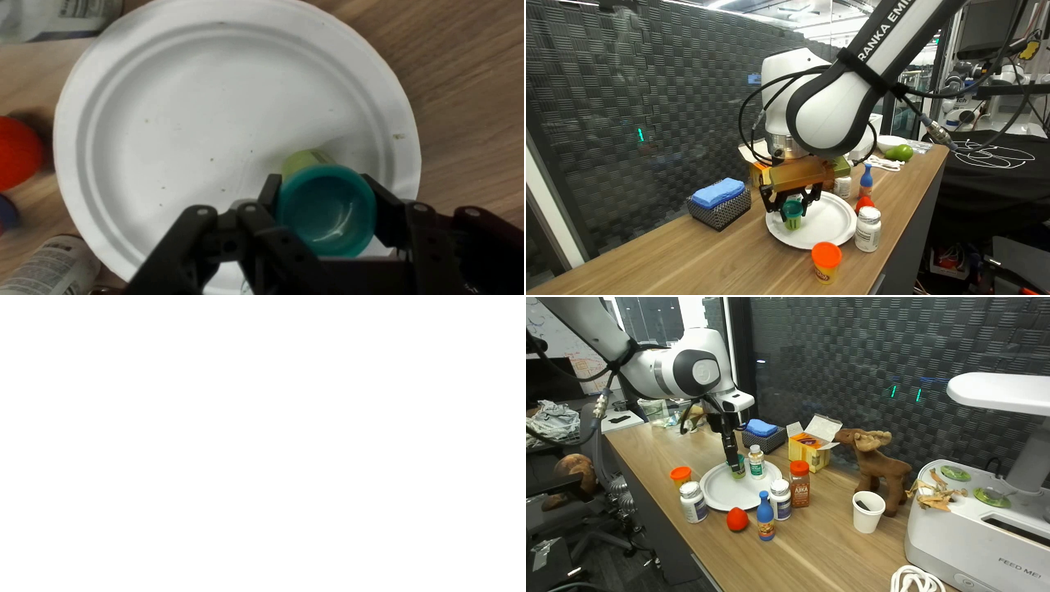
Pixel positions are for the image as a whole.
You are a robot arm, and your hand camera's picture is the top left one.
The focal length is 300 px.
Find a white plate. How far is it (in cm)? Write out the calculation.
Position in the image: (184, 102)
Opposite edges: (54, 164), (391, 69)
Size in the image = sqrt((391 - 54)**2 + (164 - 69)**2) = 350 px
True size ~ 19.8 cm
Distance from the camera = focal length * true size / size in the image = 300 * 19.8 / 350 = 17.0 cm
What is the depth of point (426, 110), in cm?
17.9
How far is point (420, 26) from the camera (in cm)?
16.1
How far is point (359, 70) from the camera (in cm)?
15.3
